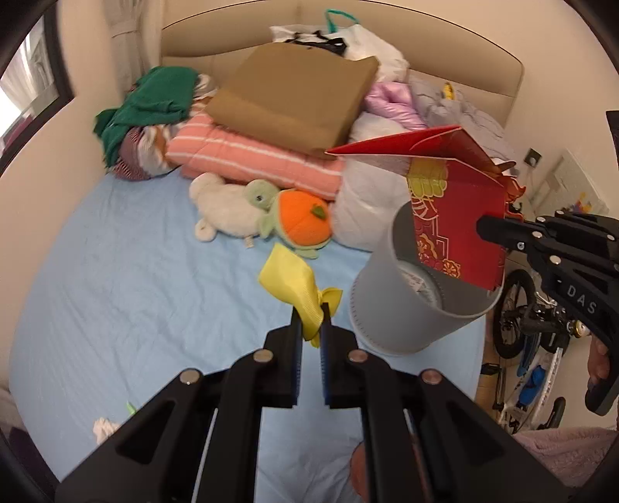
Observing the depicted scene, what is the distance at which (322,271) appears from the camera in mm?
593

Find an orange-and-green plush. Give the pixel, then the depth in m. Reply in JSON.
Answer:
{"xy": [298, 220], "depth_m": 0.568}

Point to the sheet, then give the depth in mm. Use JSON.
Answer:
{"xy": [128, 279], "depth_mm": 547}

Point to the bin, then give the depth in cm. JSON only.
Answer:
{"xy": [406, 305], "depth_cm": 30.0}

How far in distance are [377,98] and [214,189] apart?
49.5 cm

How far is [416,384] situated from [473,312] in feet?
1.22

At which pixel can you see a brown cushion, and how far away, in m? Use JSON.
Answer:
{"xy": [293, 92], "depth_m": 0.492}

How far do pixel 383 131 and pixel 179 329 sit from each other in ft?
2.19

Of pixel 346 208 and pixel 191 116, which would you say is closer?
pixel 346 208

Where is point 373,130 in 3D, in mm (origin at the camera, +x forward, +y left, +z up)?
(481, -144, 279)

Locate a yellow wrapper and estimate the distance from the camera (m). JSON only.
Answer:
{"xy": [293, 285], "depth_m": 0.104}

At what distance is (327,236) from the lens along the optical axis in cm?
60.8

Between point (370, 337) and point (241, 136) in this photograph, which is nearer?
point (370, 337)

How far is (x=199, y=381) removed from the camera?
0.203ft

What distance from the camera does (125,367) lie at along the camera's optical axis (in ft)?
1.35

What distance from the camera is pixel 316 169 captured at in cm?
56.3

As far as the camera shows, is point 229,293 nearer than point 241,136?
Yes

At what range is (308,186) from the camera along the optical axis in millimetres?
584

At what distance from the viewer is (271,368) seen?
74 mm

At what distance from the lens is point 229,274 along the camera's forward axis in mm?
575

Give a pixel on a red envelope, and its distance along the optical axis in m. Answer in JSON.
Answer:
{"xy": [452, 216], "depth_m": 0.150}

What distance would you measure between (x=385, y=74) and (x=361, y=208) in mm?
412

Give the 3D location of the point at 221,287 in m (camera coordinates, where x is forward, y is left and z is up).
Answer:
(0.556, 0.222, -0.088)
